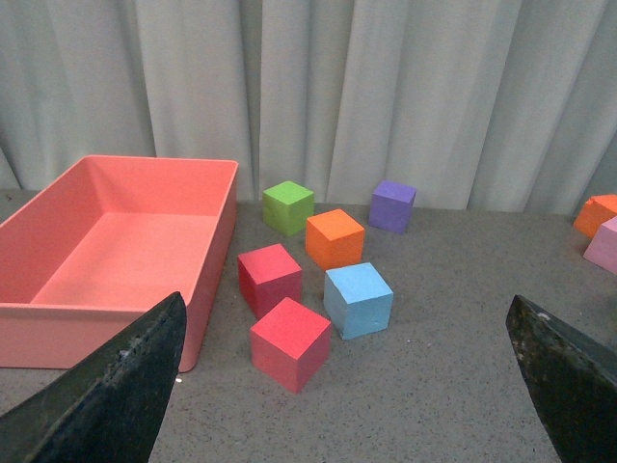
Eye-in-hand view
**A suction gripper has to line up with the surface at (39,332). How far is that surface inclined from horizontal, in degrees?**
Roughly 84 degrees

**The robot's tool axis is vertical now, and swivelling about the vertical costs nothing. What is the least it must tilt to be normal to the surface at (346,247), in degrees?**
Roughly 89 degrees

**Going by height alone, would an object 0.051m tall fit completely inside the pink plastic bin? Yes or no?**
Yes

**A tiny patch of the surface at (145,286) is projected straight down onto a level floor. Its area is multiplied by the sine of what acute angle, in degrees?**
Roughly 89 degrees

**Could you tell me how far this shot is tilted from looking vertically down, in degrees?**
Roughly 58 degrees

